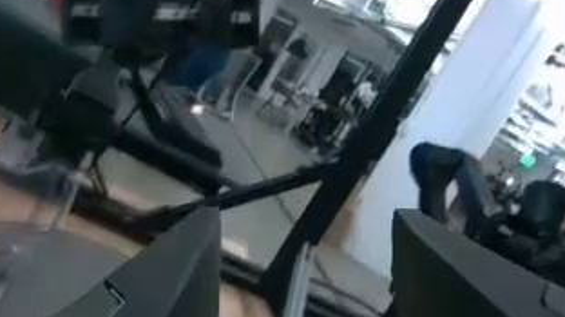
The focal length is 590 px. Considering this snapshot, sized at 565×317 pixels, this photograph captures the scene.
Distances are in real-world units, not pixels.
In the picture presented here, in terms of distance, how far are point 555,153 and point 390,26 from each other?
1.482 metres

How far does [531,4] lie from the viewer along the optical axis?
11.141 ft

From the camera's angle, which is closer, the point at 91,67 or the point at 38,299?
the point at 38,299

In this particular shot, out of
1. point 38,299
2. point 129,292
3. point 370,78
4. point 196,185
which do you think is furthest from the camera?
point 370,78

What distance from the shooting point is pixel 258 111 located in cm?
388.0

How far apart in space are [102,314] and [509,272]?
5.3 centimetres

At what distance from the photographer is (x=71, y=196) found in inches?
25.37

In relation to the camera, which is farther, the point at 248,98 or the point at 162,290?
the point at 248,98

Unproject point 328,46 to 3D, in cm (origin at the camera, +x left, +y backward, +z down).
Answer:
(-28.9, -374.8, -72.0)

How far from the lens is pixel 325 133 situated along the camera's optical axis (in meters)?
3.848

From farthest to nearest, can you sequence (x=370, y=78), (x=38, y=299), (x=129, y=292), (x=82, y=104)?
1. (x=370, y=78)
2. (x=82, y=104)
3. (x=38, y=299)
4. (x=129, y=292)

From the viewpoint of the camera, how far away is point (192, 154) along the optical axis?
0.972 metres

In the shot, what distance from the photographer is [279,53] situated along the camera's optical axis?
3.779 metres

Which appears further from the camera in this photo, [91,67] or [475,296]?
[91,67]

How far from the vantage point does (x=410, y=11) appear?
3672 millimetres

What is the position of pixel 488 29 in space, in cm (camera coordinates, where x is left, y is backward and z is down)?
(-120.7, -348.8, -76.2)

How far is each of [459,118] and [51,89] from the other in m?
3.030

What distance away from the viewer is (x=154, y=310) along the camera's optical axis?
67mm

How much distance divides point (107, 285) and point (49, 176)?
62.9 centimetres

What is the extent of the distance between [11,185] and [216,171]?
15.78 inches

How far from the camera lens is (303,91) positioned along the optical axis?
3.813 m

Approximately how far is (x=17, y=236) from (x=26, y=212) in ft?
0.142

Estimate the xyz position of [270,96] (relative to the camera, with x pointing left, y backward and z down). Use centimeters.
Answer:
(8.4, -383.6, -40.5)
